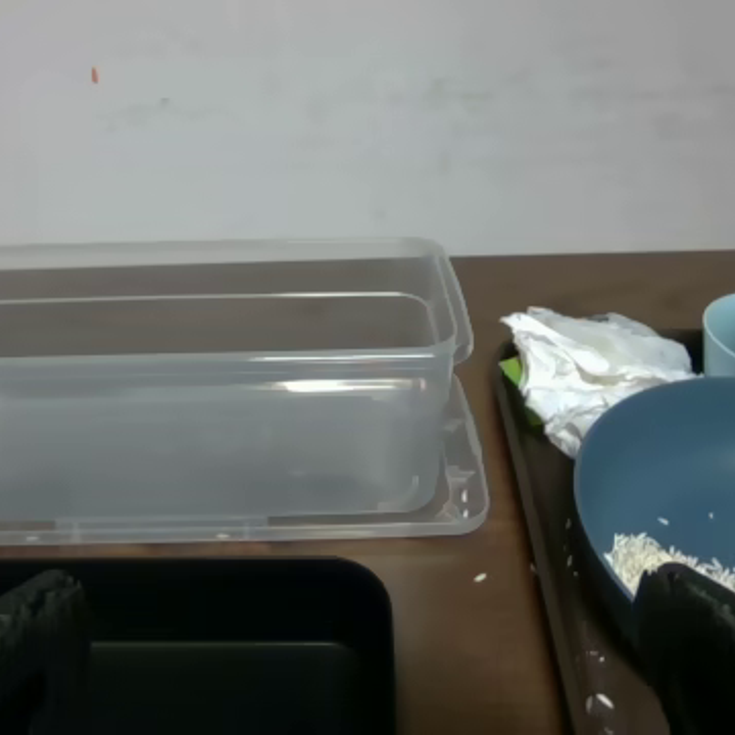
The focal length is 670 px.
<question>What vertical offset, in the gripper frame, lies between the black tray at (x=211, y=633) and the gripper's approach axis? Roughly is fine.</question>
<answer>Down 144 mm.</answer>
<question>Measure how far the tub at (x=109, y=388) is from the gripper's fingertips. Roughly is fine.</question>
<answer>Roughly 212 mm.</answer>
<question>In the direction the fingers point, how far is the black tray at (x=211, y=633) ahead of the jaws? Roughly is fine.</question>
<answer>Roughly 124 mm.</answer>
